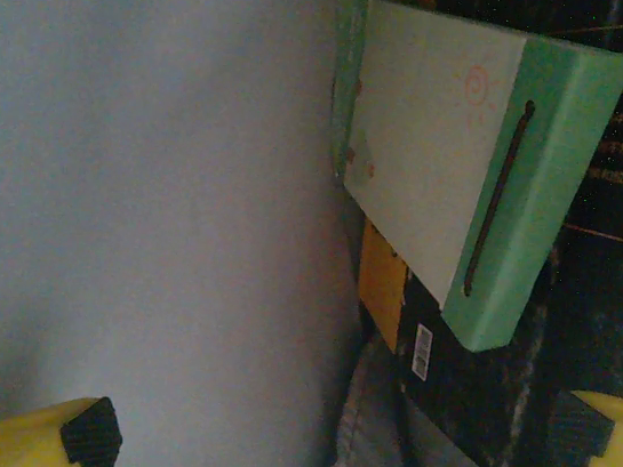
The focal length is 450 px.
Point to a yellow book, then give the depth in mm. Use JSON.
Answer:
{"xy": [383, 282], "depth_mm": 236}

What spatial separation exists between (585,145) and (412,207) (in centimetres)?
7.2

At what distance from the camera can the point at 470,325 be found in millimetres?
135

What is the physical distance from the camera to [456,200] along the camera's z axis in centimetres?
14.1

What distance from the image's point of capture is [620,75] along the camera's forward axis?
0.094m

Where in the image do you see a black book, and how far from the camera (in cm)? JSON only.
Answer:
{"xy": [609, 259], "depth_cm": 12.1}

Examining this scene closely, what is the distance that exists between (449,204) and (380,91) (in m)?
0.072

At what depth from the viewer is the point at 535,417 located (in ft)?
0.479

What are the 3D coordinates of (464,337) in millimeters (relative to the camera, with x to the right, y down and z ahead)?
(48, 32, 138)

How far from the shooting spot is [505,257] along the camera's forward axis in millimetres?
118

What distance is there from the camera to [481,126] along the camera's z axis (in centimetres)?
12.8

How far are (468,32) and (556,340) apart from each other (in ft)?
0.321

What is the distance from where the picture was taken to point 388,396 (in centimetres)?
24.2

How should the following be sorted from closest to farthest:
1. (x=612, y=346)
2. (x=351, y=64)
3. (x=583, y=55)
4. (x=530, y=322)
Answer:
(x=583, y=55) < (x=612, y=346) < (x=530, y=322) < (x=351, y=64)

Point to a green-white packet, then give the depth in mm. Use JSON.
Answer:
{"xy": [449, 168], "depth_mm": 144}

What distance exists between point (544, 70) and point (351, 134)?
0.421ft

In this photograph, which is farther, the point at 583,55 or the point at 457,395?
the point at 457,395

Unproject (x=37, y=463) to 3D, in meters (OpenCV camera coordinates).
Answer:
(-0.042, 0.035, 0.069)

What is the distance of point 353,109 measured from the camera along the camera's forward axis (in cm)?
22.1
